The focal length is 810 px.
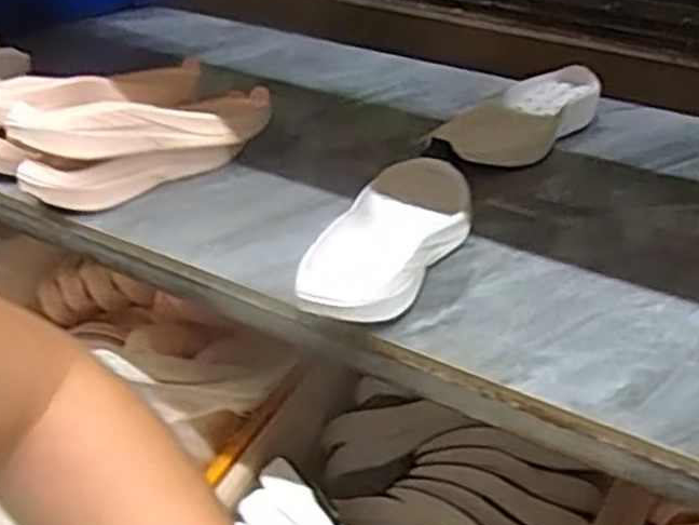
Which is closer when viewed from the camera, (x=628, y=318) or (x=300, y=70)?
(x=628, y=318)

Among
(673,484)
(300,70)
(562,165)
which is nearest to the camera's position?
(673,484)

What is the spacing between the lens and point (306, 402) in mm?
1257

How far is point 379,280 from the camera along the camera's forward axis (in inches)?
24.87

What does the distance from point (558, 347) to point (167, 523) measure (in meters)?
0.354

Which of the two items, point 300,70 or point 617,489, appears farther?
point 300,70

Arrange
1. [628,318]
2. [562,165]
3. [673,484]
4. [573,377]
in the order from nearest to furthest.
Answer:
[673,484]
[573,377]
[628,318]
[562,165]

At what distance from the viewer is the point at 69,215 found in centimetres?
78.9

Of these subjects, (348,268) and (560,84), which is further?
(560,84)

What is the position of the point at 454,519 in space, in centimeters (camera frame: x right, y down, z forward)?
(13.9, 33.6, 106.8)

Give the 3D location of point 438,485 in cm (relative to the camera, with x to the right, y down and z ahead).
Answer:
(12.1, 29.9, 109.3)

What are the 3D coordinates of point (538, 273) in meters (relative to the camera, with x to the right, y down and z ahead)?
(0.169, 0.010, 0.713)

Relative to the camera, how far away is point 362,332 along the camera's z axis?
0.642m

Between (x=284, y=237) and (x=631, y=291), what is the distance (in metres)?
0.317

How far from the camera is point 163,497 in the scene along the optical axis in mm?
375

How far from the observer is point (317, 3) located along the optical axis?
7.163ft

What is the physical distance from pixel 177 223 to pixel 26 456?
44.2 centimetres

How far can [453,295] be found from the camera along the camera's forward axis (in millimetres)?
690

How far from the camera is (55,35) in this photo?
1.361 m

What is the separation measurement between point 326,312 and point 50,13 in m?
1.057

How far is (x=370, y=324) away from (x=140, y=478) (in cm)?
28.5

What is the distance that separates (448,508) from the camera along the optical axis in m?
1.076

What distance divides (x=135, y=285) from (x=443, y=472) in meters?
0.486
